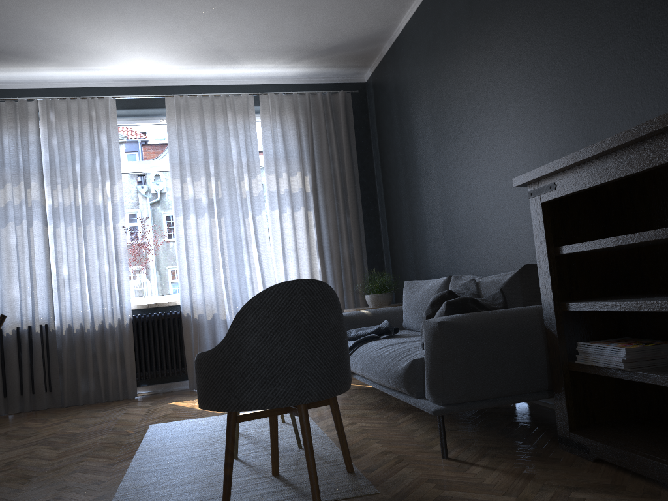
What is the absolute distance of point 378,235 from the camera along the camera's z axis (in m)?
6.00

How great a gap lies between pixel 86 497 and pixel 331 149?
13.4 ft

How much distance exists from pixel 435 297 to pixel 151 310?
339 cm

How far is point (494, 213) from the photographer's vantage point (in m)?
3.67

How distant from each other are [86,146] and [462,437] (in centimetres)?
428

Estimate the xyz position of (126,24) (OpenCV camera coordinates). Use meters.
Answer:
(-1.61, -1.83, 4.51)

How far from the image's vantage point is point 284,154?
18.6 feet

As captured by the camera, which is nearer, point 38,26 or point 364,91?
point 38,26

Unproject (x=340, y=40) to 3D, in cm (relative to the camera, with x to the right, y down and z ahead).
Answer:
(6, -196, 518)

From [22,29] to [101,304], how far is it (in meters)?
2.32

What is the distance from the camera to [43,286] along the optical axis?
515cm

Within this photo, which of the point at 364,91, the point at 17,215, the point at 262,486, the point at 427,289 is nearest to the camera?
the point at 262,486

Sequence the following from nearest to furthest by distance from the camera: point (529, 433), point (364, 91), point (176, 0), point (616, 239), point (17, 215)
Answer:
1. point (616, 239)
2. point (529, 433)
3. point (176, 0)
4. point (17, 215)
5. point (364, 91)

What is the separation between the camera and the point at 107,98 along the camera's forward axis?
17.5 feet

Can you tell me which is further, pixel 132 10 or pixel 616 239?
pixel 132 10

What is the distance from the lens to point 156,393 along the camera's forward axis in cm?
539

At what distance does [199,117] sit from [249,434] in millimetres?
3364

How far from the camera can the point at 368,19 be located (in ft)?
15.9

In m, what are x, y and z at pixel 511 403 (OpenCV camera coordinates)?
(0.77, 0.62, 2.50)

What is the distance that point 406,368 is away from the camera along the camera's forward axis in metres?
2.73

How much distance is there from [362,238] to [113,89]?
2800mm

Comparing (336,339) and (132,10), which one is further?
(132,10)

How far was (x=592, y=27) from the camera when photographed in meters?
2.64
